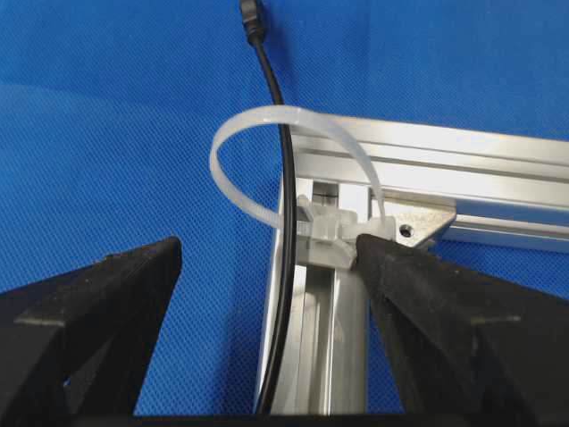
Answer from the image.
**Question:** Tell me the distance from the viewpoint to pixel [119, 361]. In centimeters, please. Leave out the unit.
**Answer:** 12.2

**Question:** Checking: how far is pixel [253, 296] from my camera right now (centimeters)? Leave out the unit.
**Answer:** 19.6

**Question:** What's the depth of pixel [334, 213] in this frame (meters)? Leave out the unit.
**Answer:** 0.177

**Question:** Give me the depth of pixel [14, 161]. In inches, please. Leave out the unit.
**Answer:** 8.6

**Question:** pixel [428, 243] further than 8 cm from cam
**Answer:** Yes

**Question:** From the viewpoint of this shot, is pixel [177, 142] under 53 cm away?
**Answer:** Yes

